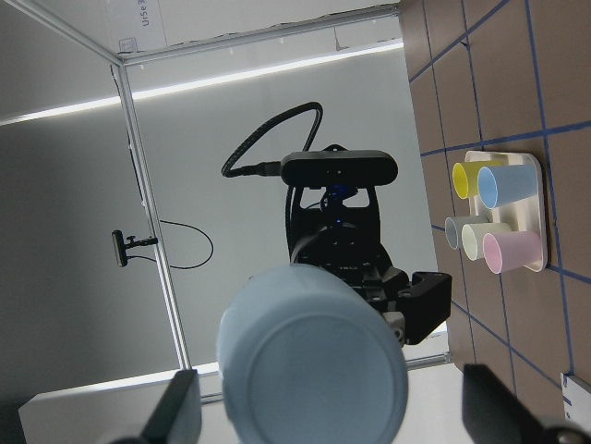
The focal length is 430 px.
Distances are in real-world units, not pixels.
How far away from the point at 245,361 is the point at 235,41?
1484 mm

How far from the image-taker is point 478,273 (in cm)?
110.7

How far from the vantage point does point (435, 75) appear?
115.7cm

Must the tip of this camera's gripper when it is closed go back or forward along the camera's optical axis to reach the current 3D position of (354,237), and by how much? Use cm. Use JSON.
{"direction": "forward", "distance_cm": 14.7}

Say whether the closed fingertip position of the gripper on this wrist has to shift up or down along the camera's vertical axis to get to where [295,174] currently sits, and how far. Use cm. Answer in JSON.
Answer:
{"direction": "up", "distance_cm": 9.3}

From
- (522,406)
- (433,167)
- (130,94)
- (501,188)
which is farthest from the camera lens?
(130,94)

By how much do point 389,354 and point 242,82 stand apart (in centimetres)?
171.8

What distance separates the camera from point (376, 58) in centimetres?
171.8

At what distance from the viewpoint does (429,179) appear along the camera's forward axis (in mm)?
1367

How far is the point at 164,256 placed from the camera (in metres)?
1.523

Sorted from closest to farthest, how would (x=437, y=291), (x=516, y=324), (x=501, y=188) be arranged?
(x=437, y=291) < (x=501, y=188) < (x=516, y=324)

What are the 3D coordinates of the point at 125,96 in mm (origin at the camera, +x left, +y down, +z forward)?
(575, -418, 1433)

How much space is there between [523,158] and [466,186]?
123 millimetres

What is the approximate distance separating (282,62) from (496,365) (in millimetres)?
1315

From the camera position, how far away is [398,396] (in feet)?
0.554

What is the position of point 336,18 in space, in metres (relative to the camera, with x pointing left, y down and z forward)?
(-0.132, -0.681, 1.440)

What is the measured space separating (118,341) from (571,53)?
2.332 m

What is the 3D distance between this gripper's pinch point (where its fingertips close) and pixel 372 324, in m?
0.026

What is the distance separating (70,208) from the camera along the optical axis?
2.192m

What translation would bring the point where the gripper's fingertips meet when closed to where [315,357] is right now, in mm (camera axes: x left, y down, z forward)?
(5, -6, 4)

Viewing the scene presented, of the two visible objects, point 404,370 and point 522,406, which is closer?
point 522,406

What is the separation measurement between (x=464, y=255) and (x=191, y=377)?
116.0 cm

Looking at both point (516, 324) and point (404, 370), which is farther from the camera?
point (516, 324)

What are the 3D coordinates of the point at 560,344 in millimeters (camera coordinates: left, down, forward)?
(-483, 225, 786)

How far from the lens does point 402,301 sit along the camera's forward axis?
0.784 ft

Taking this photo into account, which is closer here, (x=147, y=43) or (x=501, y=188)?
(x=501, y=188)

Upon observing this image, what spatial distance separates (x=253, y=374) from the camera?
6.39 inches
